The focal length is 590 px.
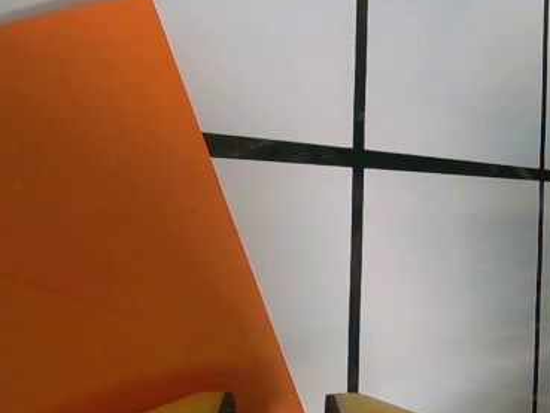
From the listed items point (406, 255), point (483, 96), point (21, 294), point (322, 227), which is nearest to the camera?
point (21, 294)

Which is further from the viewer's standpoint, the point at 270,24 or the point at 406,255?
the point at 406,255

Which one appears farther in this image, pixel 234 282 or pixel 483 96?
pixel 483 96

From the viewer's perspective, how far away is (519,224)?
0.605ft

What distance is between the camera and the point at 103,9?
0.081 m

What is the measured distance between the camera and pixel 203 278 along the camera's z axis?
0.308ft

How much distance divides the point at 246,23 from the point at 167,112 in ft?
0.084

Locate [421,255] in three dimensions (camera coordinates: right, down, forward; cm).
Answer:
(3.6, 1.2, 14.5)

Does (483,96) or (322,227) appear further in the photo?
(483,96)

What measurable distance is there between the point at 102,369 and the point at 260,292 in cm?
3.3

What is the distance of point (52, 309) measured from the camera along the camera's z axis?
0.077 meters

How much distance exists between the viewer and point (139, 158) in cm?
8.5

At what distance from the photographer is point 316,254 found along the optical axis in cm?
11.8

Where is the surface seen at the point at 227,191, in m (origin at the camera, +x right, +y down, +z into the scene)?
(-0.008, -0.003, 0.101)

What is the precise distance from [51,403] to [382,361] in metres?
0.079

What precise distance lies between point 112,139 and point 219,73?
25 millimetres

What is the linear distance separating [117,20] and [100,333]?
4.4cm

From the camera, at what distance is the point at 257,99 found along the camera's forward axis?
10.5cm

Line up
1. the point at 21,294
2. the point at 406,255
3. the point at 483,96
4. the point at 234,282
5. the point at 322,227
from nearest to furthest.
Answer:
the point at 21,294
the point at 234,282
the point at 322,227
the point at 406,255
the point at 483,96

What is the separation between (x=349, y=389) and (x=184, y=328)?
0.165 feet

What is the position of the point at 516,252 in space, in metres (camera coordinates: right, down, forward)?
(0.075, 0.014, 0.184)

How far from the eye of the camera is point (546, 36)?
0.640 feet

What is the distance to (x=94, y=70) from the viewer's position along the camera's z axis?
3.13 inches
